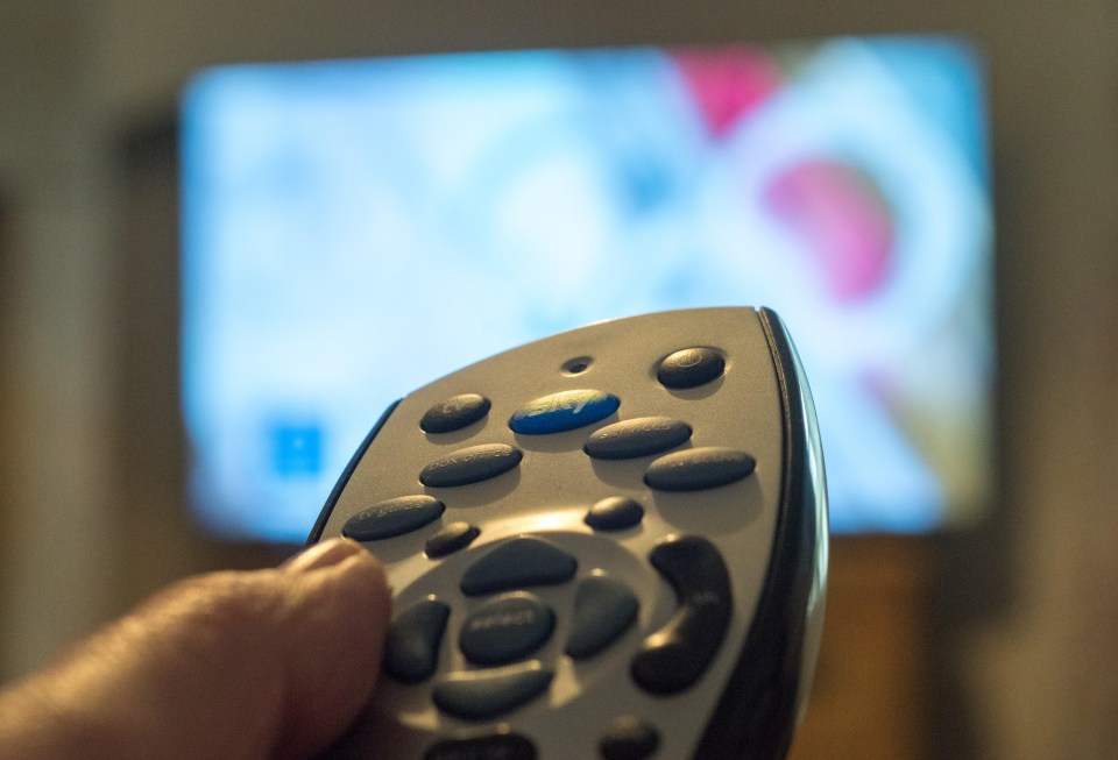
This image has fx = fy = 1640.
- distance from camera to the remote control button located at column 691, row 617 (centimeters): 19
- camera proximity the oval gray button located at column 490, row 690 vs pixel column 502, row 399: oval gray button located at column 490, row 690
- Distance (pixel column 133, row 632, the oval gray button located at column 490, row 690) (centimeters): 4
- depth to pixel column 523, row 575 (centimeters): 21
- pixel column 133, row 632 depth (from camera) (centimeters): 19
